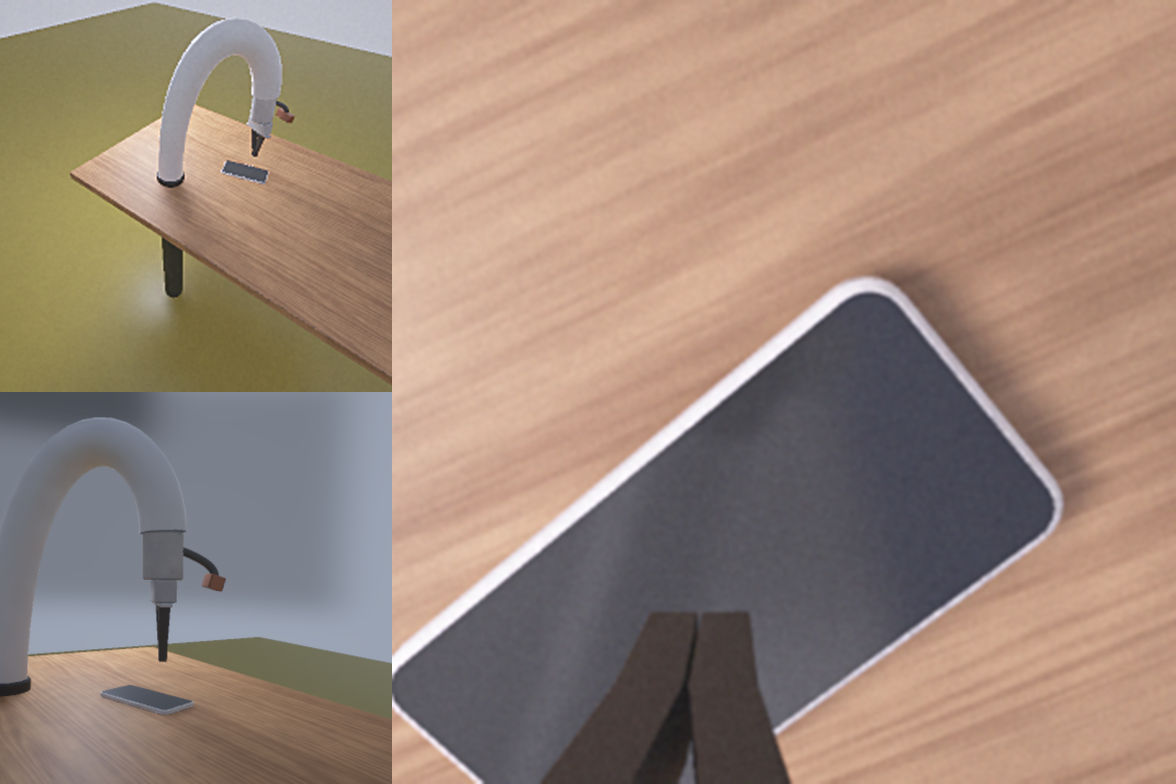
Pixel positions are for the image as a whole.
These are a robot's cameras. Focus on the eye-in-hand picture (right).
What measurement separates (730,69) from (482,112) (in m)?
0.051

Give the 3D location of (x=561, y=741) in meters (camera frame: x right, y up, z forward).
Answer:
(-0.053, -0.083, 0.207)

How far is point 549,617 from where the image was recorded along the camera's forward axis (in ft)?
0.648

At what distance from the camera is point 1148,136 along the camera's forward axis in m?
0.179

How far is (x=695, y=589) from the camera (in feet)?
0.643

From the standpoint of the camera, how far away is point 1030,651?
0.694 feet

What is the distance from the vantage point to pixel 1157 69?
17.5 centimetres

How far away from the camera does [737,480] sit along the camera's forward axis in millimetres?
189

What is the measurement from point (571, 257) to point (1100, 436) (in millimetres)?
123

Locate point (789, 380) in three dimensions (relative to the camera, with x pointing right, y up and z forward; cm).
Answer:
(0.1, 0.2, 18.3)

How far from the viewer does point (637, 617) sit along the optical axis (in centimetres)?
19.8

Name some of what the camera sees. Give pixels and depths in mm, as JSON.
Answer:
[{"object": "phone", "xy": [758, 517], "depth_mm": 192}]

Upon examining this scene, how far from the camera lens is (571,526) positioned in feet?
0.628

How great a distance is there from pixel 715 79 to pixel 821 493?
0.089 m
